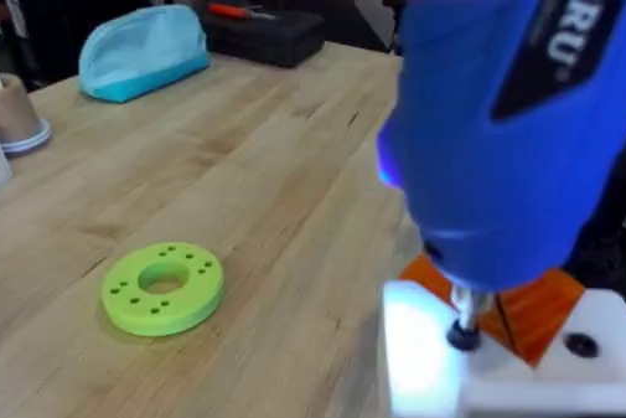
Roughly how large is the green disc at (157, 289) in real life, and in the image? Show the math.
Actual size ≈ 8.7 cm
Opposite edges: (102, 289), (222, 289)
Apparent size = 222 − 102 = 120 px
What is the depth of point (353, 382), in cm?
31.8
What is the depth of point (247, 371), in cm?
31.6
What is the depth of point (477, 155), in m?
0.099
